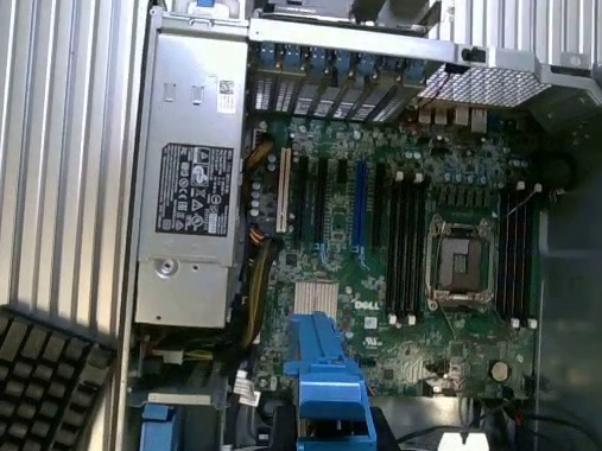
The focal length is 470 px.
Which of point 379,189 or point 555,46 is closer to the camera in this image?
point 379,189

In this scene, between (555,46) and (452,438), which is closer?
(452,438)

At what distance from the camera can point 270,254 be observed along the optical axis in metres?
0.401

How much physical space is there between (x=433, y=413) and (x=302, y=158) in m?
0.307

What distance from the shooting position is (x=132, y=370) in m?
0.324

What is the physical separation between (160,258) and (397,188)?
0.272 m

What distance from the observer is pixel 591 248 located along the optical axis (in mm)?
442

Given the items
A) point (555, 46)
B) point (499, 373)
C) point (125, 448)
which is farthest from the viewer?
point (555, 46)

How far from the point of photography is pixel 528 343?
19.96 inches

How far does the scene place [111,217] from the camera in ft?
1.572

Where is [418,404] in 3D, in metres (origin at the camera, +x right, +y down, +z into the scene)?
(0.126, 0.192, 0.497)

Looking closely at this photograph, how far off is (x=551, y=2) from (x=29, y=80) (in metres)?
0.606

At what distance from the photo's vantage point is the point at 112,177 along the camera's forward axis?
483 mm

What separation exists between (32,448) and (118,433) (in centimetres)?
18.0

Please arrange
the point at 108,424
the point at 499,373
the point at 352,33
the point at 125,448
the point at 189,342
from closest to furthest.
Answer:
the point at 125,448 → the point at 352,33 → the point at 189,342 → the point at 108,424 → the point at 499,373

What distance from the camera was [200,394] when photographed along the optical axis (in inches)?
13.07

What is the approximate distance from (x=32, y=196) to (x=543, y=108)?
20.17 inches

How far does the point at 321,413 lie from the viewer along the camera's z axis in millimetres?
110

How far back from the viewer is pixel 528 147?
519 millimetres

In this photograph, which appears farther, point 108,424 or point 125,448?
point 108,424

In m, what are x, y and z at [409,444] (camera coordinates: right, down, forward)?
(0.110, 0.222, 0.467)

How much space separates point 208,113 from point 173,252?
10.2 cm

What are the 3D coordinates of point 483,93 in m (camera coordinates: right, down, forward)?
(0.170, -0.123, 0.440)
